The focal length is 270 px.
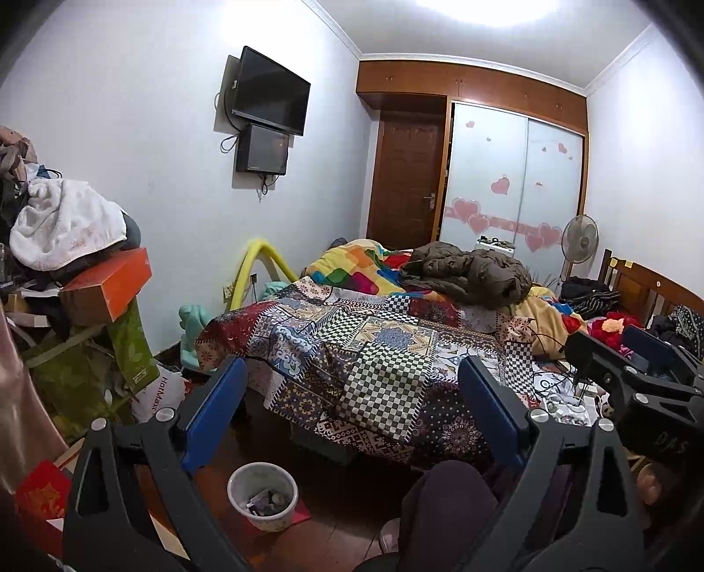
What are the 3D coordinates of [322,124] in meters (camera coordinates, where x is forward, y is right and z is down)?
(2.007, -0.259, -1.354)

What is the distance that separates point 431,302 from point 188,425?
3.303 feet

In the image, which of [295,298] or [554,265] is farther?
[554,265]

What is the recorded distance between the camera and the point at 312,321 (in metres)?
0.787

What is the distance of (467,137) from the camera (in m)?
2.175

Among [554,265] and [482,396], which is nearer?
[482,396]

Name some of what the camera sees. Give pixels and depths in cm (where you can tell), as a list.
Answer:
- small white waste bin (263, 497): 59.0 cm
- wooden floor (343, 524)
- quilt-covered bed (374, 352): 71.1 cm

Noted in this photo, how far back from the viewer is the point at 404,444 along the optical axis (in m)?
0.551

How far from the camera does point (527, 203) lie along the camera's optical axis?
214.4 centimetres

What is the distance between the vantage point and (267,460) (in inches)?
30.19

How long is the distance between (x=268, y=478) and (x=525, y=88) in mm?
3372

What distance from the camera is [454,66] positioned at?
193.0 centimetres

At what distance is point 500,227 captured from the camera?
91.06 inches

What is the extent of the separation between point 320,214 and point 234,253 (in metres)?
1.069

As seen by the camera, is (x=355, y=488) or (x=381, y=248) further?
(x=381, y=248)

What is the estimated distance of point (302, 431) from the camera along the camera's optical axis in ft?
2.784

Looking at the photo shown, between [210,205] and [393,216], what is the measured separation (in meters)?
2.453

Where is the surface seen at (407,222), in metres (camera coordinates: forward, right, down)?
(3.241, 0.678, -0.760)
